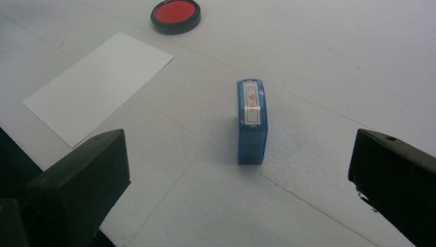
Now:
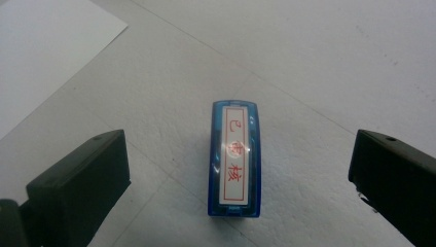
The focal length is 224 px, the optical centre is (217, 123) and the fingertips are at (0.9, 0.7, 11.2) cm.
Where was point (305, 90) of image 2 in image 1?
[296, 87]
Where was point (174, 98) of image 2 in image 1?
[208, 97]
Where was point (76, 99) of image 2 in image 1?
[143, 101]
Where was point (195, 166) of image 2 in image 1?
[225, 136]
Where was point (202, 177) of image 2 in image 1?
[230, 142]
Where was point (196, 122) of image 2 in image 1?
[224, 110]
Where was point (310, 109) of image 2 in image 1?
[300, 98]
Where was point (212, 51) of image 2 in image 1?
[231, 68]
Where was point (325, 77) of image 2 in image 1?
[309, 79]
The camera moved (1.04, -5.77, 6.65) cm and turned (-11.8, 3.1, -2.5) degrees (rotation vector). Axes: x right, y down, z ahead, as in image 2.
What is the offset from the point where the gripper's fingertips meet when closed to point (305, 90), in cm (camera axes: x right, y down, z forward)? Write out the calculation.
In image 1: (296, 87)
Lens distortion: small
With the camera's turn undone = (296, 87) rotated by (11.8, -3.1, 2.5) degrees = (289, 42)
Disparity in y = 42 - 90 = -48 px
Pixels from centre = 42 - 123 = -81 px
Depth = (focal length · move down - pixels from centre · move ahead) / disparity = (224 · (-5.77) - (-81) · 6.65) / (-48) = (-1292.48 - (-538.65)) / (-48) = -753.83 / (-48) = 15.7 cm
Right of the camera = (x - centre x) · depth / focal length = (305 - 217) · 15.7 / 224 = 6.2 cm
Down from the camera = (y - centre y) · depth / focal length = (90 - 123) · 15.7 / 224 = -2.3 cm
Offset = (right, down, depth) - fingertips = (6.2, -2.3, 15.7) - (0.9, 0.7, 11.2) = (5.3, -3.0, 4.5) cm
Is that point where the fingertips would close? no
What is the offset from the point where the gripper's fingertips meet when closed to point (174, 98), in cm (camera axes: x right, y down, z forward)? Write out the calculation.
In image 1: (208, 97)
Lens distortion: small
With the camera's turn undone = (208, 97) rotated by (11.8, -3.1, 2.5) degrees = (197, 48)
Disparity in y = 48 - 98 = -50 px
Pixels from centre = 48 - 123 = -75 px
Depth = (focal length · move down - pixels from centre · move ahead) / disparity = (224 · (-5.77) - (-75) · 6.65) / (-50) = (-1292.48 - (-498.75)) / (-50) = -793.73 / (-50) = 15.9 cm
Right of the camera = (x - centre x) · depth / focal length = (174 - 217) · 15.9 / 224 = -3.1 cm
Down from the camera = (y - centre y) · depth / focal length = (98 - 123) · 15.9 / 224 = -1.8 cm
Offset = (right, down, depth) - fingertips = (-3.1, -1.8, 15.9) - (0.9, 0.7, 11.2) = (-4.0, -2.5, 4.7) cm
Is that point where the fingertips would close? no
